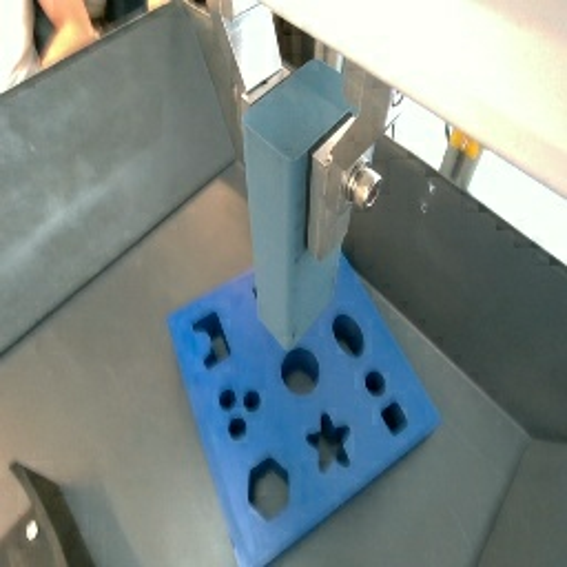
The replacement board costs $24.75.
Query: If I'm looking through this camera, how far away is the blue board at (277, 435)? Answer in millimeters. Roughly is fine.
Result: 354 millimetres.
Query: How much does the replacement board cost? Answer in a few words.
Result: $24.75
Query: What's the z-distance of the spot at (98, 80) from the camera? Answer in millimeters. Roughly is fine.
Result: 473 millimetres.
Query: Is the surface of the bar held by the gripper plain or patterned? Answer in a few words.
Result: Plain, with no pattern
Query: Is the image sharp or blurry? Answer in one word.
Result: Blurry
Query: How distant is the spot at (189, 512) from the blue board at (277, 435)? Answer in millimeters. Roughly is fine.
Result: 119 millimetres.
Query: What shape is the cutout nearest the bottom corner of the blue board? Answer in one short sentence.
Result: It is a hexagon.
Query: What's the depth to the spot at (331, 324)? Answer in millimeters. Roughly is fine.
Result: 407 millimetres.
